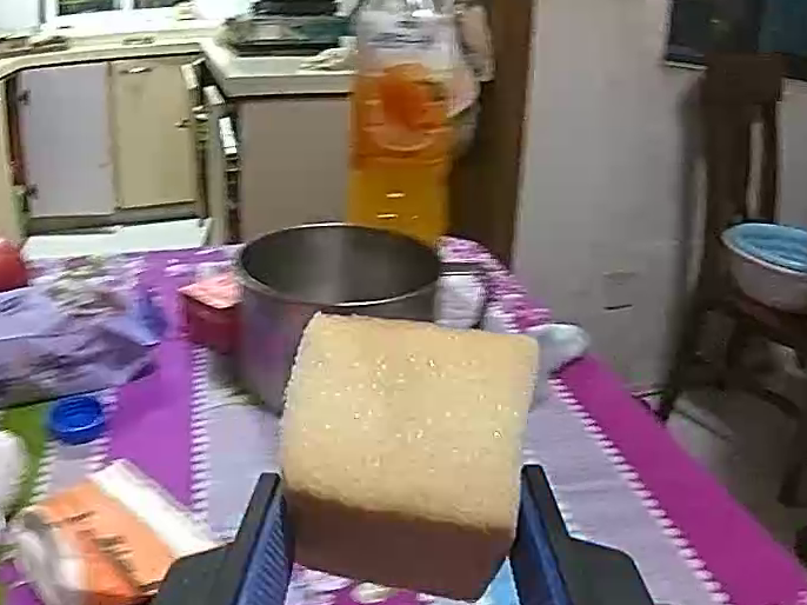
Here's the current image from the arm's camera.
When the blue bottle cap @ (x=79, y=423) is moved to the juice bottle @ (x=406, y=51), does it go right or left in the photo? Right.
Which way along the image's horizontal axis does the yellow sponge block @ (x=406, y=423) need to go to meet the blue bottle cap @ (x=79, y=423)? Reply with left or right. Left.
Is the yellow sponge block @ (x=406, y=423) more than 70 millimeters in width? No.
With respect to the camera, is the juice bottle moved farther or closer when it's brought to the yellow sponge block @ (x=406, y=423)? Closer.
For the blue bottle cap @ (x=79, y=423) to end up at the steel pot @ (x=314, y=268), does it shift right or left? Right.
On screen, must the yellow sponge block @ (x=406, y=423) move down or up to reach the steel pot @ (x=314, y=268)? Up.
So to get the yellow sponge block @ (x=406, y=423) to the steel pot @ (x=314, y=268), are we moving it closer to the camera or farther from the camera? Farther.
